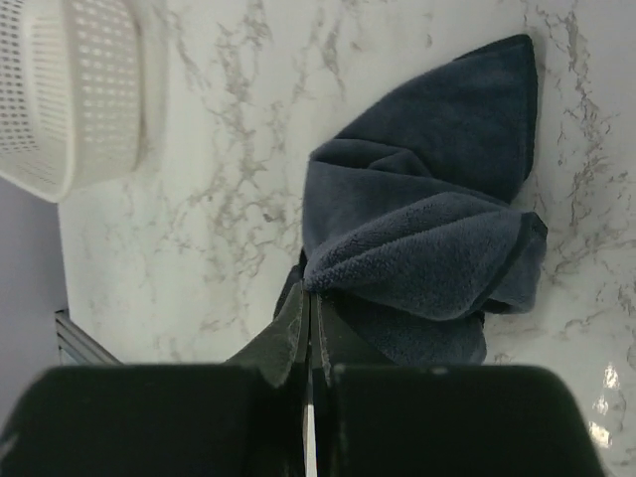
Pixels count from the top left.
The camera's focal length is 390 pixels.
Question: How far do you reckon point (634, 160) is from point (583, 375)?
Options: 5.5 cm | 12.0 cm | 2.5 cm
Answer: 12.0 cm

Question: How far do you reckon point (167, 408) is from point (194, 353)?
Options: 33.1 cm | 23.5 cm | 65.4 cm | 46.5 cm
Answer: 46.5 cm

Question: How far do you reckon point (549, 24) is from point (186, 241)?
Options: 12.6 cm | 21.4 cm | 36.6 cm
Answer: 36.6 cm

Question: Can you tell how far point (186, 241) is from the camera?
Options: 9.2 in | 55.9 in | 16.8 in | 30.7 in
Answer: 16.8 in

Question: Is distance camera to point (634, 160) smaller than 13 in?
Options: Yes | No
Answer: Yes

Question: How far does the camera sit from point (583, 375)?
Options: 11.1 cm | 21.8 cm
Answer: 21.8 cm

